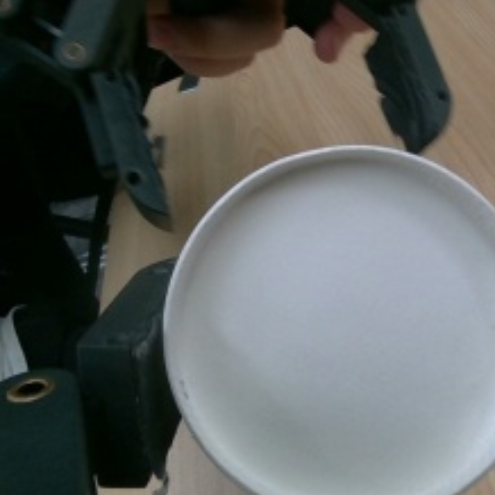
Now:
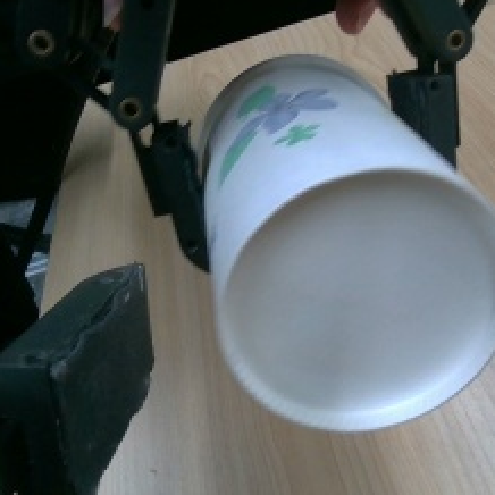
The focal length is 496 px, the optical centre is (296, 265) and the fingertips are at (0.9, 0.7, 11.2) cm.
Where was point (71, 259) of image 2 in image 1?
[124, 259]
